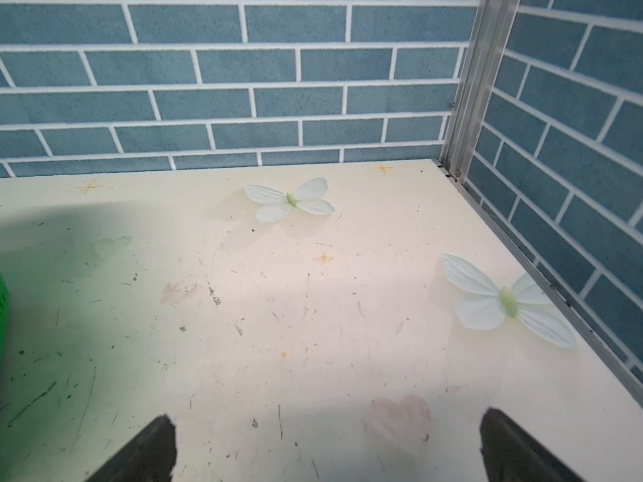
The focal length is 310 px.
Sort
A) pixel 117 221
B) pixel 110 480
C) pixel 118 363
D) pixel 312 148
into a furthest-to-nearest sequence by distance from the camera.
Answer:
1. pixel 312 148
2. pixel 117 221
3. pixel 118 363
4. pixel 110 480

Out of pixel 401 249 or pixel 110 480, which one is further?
pixel 401 249

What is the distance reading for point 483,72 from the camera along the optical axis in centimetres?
41.2

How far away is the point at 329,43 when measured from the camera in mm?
383

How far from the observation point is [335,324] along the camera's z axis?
23.9cm

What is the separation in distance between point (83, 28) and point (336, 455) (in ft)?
1.577

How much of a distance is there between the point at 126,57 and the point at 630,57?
1.669 ft

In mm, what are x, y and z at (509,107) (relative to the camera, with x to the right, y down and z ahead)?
(233, -155, 387)

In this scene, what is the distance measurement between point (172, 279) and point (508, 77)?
443mm

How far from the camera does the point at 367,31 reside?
378 mm

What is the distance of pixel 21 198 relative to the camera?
36.6 centimetres

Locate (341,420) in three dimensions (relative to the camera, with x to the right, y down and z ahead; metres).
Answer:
(0.012, 0.103, 0.188)

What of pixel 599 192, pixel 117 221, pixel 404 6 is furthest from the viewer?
pixel 404 6

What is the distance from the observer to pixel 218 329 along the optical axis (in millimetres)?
235

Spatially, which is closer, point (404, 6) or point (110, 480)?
point (110, 480)

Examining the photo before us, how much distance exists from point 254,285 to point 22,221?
10.87 inches

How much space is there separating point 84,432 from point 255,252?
6.73 inches

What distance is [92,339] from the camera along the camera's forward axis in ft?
0.743

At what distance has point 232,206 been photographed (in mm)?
361

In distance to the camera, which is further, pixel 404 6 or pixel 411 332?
pixel 404 6

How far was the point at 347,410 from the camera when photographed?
0.192 meters

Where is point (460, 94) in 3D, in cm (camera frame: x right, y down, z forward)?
(19.0, -18.7, 42.8)

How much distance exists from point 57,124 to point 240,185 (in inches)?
10.36
